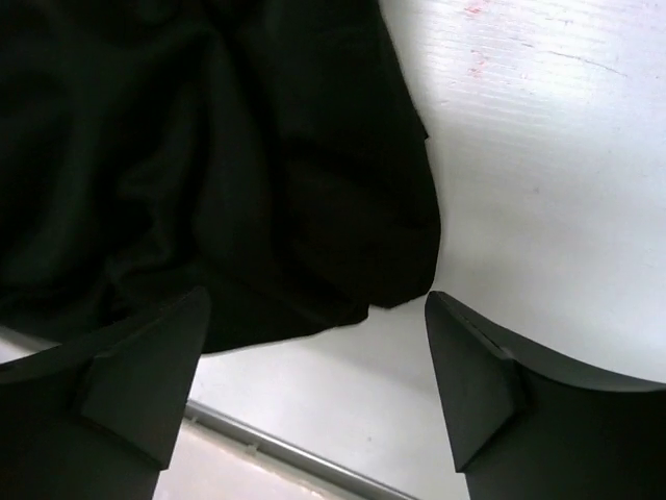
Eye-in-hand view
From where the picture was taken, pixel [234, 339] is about 9.2 inches away.
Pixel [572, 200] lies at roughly 6.8 inches from the camera.
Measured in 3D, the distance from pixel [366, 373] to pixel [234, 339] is 3.3 inches.
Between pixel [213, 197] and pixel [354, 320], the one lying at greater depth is pixel [354, 320].
